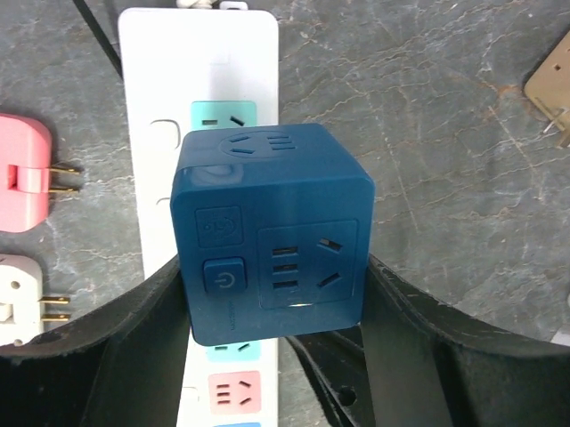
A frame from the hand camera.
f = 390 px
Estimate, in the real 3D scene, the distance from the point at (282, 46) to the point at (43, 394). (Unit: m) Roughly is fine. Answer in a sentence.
Measured in 3D, the distance from the point at (282, 46) to the point at (43, 394) is 0.21 m.
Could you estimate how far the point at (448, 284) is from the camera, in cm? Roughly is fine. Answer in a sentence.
Looking through the camera, the point at (448, 284) is about 28 cm away.
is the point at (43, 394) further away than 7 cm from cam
Nope
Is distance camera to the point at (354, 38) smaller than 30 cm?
Yep
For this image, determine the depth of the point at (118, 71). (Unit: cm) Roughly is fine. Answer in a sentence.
From the viewpoint of this photo, the point at (118, 71) is 22 cm away.
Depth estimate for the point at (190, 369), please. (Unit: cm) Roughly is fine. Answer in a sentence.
Along the camera's viewing axis, the point at (190, 369) is 24 cm out.
